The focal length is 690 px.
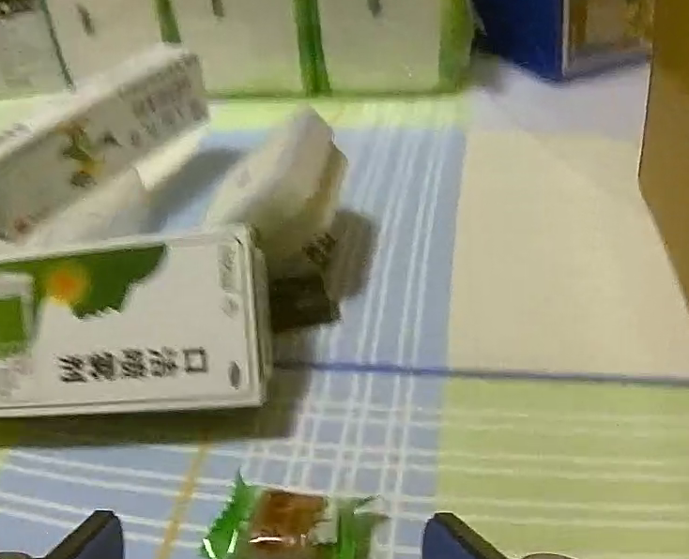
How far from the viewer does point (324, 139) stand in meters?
0.27

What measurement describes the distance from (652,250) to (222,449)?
0.644 ft

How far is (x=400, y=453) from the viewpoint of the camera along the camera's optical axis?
0.21 m

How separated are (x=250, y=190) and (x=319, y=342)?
60 millimetres

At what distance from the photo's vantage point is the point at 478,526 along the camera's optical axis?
19.1 centimetres

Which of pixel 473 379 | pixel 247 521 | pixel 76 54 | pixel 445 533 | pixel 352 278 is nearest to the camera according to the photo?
pixel 445 533

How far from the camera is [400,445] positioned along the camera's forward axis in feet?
0.71

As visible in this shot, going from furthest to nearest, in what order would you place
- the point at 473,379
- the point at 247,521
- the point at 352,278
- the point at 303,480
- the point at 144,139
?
the point at 144,139 > the point at 352,278 > the point at 473,379 > the point at 303,480 > the point at 247,521

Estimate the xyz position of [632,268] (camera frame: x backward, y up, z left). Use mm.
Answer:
(-274, 7, -119)

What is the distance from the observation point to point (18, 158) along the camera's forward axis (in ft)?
0.83

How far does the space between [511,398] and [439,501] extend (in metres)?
0.05

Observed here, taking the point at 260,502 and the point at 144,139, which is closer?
the point at 260,502

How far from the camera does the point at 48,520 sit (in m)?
0.20

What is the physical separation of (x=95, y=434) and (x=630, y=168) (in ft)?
0.91

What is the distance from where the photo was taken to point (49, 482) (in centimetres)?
21.1

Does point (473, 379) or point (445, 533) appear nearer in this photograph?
point (445, 533)

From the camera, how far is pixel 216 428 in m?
0.23

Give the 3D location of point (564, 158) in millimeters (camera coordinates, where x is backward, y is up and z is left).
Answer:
(-343, 63, -112)

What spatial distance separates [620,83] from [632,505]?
0.31m

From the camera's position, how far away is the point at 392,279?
0.915ft

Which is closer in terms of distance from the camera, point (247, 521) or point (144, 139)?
point (247, 521)

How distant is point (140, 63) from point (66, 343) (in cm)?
15.5

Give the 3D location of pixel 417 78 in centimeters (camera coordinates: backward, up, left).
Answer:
(-39.8, 11.7, -4.3)
